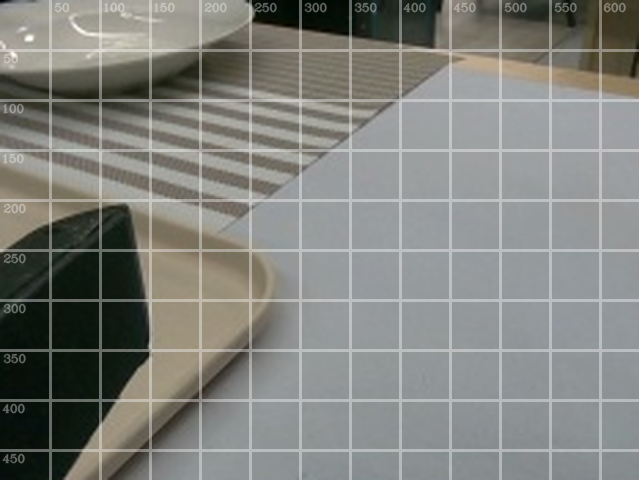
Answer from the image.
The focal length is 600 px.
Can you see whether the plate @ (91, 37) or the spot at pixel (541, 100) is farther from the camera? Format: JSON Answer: {"estimate": "plate @ (91, 37)"}
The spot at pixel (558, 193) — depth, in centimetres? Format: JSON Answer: {"estimate_cm": 27.7}
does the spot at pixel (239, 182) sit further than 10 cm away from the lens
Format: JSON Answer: {"estimate": true}
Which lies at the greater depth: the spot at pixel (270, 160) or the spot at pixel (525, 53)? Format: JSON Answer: {"estimate": "spot at pixel (525, 53)"}
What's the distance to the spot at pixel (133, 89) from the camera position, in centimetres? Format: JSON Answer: {"estimate_cm": 42.9}
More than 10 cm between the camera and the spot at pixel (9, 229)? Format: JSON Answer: {"estimate": true}
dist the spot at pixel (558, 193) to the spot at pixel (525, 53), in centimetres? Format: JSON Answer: {"estimate_cm": 275.0}
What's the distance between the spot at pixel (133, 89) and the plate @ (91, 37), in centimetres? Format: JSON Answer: {"estimate_cm": 11.4}
